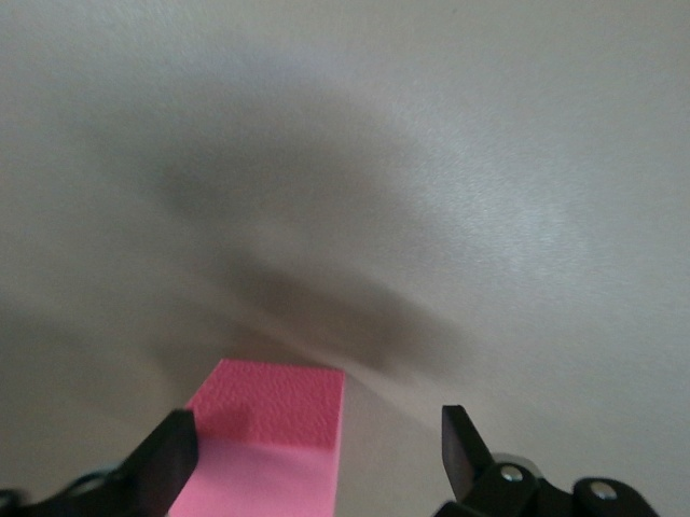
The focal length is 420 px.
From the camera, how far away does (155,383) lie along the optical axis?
201mm

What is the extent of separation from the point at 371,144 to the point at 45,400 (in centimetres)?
20.2

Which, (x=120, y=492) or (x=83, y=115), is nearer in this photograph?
(x=120, y=492)

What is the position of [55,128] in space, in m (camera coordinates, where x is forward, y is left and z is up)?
(0.179, 0.127, 0.057)

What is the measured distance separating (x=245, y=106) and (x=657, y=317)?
0.653 ft

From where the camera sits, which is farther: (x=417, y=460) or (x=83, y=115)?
(x=417, y=460)

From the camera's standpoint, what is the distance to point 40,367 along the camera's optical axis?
20.3 cm

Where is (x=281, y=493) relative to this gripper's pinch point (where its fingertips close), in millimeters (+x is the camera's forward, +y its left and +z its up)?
(-23, 11, -20)

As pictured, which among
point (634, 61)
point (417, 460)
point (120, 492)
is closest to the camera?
point (120, 492)

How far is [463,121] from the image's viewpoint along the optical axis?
0.169 meters

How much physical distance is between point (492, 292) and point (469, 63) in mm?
95

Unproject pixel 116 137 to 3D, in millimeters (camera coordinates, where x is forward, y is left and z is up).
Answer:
(179, 99, 53)

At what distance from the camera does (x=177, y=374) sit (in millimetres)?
200

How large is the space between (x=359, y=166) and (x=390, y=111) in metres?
0.025

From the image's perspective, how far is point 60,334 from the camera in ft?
0.652

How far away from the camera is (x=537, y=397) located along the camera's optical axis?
191mm

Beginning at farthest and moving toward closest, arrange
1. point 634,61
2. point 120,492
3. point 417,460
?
point 417,460 → point 634,61 → point 120,492

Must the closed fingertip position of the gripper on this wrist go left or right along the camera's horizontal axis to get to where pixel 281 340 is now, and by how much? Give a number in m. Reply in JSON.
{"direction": "left", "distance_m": 0.019}

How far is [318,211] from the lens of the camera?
180 millimetres

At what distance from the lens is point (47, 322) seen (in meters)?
0.198

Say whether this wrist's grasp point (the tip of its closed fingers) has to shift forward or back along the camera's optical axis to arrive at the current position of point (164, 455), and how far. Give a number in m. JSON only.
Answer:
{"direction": "back", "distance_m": 0.041}

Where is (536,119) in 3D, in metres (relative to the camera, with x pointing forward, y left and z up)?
(0.167, -0.076, 0.057)

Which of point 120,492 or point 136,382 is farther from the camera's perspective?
point 136,382

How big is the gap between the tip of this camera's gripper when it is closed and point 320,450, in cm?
2.6

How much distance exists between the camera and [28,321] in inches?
7.81

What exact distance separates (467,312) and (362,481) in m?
0.100

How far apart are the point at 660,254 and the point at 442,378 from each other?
0.107 m
